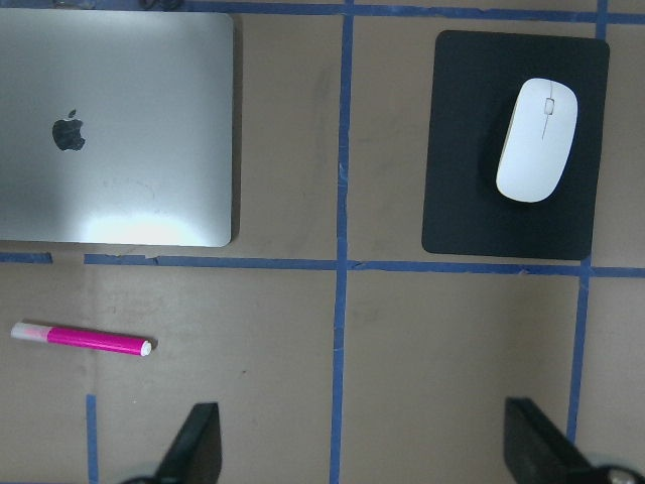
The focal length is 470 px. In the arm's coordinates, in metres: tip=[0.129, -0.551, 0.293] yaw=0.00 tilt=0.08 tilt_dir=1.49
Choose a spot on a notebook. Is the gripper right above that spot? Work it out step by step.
Notebook: pixel (112, 132)
Spot straight below the gripper: (336, 290)
Gap right in the image ≈ -0.207 m
Gap up in the image ≈ 0.155 m
Image right, in the arm's axes = (cos(yaw), sin(yaw)) = (cos(0.00), sin(0.00)) = (1.000, 0.000)
Image up, in the arm's axes = (-sin(yaw), cos(yaw)) = (0.000, 1.000)
Move = gap right · image right + gap up · image up = -0.207 · (1.000, 0.000) + 0.155 · (0.000, 1.000) = (-0.207, 0.155) m
New position = tip + move = (0.129, -0.551) + (-0.207, 0.155) = (-0.078, -0.396) m
Distance to move = √((-0.207)² + 0.155²) = 0.259 m
Lined up (within 0.02 m)? 0.259 ≥ 0.02, so no
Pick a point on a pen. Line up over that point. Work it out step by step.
Pen: pixel (82, 338)
Spot straight below the gripper: (336, 290)
Gap right in the image ≈ -0.248 m
Gap up in the image ≈ -0.040 m
Image right, in the arm's axes = (cos(yaw), sin(yaw)) = (cos(0.00), sin(0.00)) = (1.000, 0.000)
Image up, in the arm's axes = (-sin(yaw), cos(yaw)) = (0.000, 1.000)
Move = gap right · image right + gap up · image up = -0.248 · (1.000, 0.000) + (-0.040) · (0.000, 1.000) = (-0.248, -0.040) m
New position = tip + move = (0.129, -0.551) + (-0.248, -0.040) = (-0.119, -0.591) m
Distance to move = √((-0.248)² + (-0.040)²) = 0.251 m
Lined up before the move (within 0.02 m)? 0.251 ≥ 0.02, so no
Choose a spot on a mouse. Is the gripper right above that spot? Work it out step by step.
Mouse: pixel (536, 139)
Spot straight below the gripper: (336, 290)
Gap right in the image ≈ 0.183 m
Gap up in the image ≈ 0.138 m
Image right, in the arm's axes = (cos(yaw), sin(yaw)) = (cos(0.00), sin(0.00)) = (1.000, 0.000)
Image up, in the arm's axes = (-sin(yaw), cos(yaw)) = (0.000, 1.000)
Move = gap right · image right + gap up · image up = 0.183 · (1.000, 0.000) + 0.138 · (0.000, 1.000) = (0.183, 0.138) m
New position = tip + move = (0.129, -0.551) + (0.183, 0.138) = (0.312, -0.413) m
Distance to move = √(0.183² + 0.138²) = 0.229 m
Lined up (within 0.02 m)? 0.229 ≥ 0.02, so no
